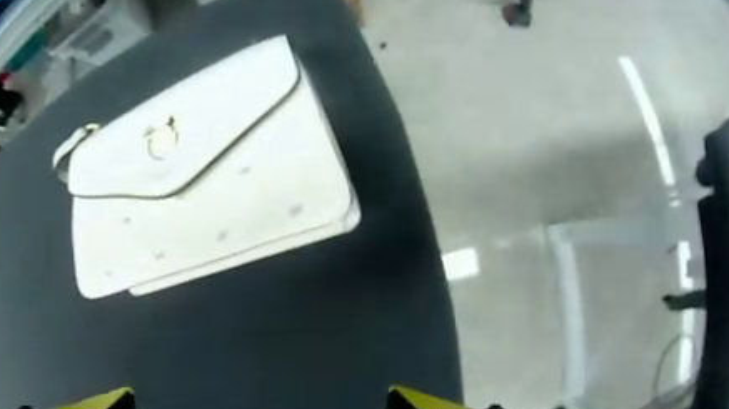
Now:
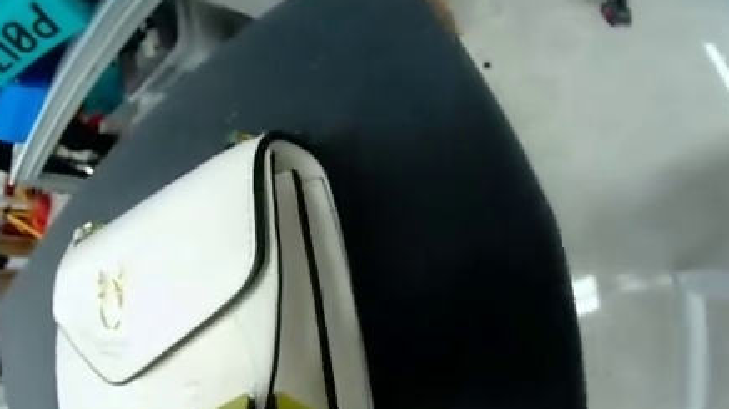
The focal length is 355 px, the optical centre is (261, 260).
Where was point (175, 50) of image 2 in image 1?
[102, 9]
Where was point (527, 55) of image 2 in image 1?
[423, 42]
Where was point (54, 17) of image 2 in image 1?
out of view
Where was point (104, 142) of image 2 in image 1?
[9, 99]
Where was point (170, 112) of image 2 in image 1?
[150, 49]
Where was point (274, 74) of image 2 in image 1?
[238, 30]
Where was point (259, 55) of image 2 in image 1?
[227, 18]
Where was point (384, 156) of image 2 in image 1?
hidden
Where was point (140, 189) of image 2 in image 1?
[118, 104]
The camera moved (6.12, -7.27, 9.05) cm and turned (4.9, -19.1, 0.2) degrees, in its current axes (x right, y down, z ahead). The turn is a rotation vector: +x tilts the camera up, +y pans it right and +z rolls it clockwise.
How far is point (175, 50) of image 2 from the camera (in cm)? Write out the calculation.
In image 1: (102, 9)
Lens distortion: too large to triangulate
Depth ≈ 87.0 cm
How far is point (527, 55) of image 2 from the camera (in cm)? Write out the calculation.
In image 1: (423, 42)
Lens distortion: too large to triangulate
Depth ≈ 61.2 cm
